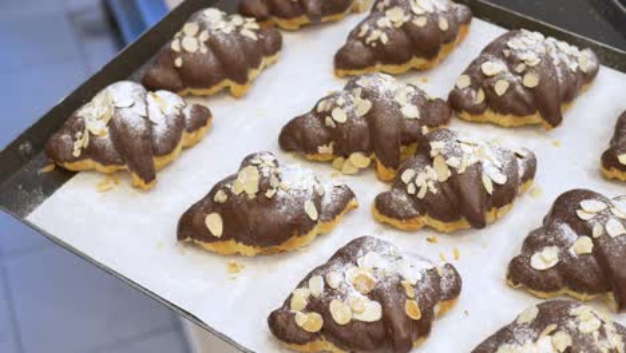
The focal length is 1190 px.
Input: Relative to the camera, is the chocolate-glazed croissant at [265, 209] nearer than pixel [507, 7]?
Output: yes
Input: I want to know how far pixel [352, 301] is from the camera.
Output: 80.7 centimeters
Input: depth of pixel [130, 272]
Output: 87.0 centimeters
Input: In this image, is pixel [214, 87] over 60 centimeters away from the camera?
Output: yes
